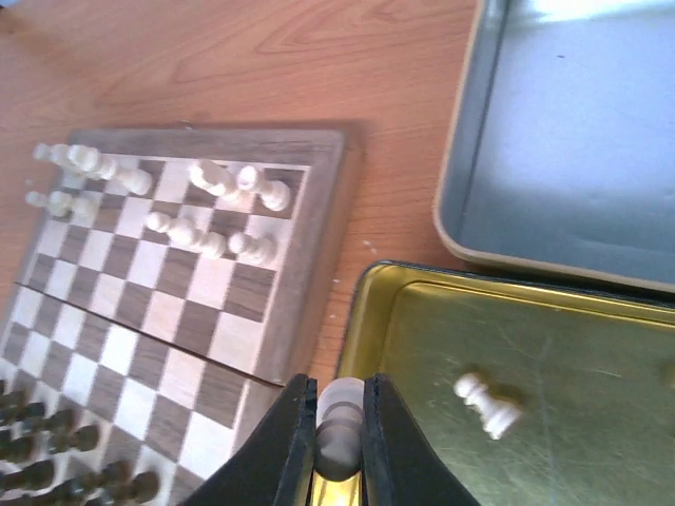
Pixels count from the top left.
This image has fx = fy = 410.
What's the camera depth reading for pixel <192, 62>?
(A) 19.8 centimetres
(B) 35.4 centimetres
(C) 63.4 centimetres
B
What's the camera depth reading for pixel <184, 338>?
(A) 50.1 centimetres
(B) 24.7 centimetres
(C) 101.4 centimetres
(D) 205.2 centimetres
B
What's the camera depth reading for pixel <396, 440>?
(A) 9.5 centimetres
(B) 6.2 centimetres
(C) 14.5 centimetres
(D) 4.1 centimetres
B
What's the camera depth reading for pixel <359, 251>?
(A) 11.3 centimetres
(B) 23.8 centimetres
B
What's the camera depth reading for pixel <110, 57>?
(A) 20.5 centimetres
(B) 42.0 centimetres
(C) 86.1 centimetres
B
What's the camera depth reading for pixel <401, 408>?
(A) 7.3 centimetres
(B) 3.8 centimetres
A
